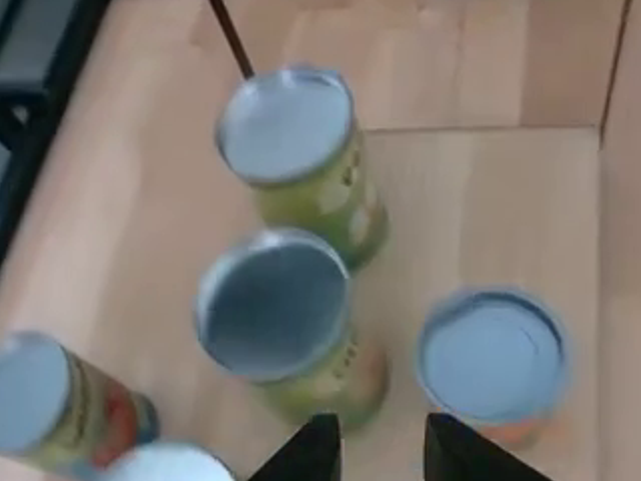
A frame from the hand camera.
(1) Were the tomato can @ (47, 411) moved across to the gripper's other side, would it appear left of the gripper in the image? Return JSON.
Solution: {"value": "no"}
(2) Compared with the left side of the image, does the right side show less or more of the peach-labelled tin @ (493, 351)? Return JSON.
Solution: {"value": "more"}
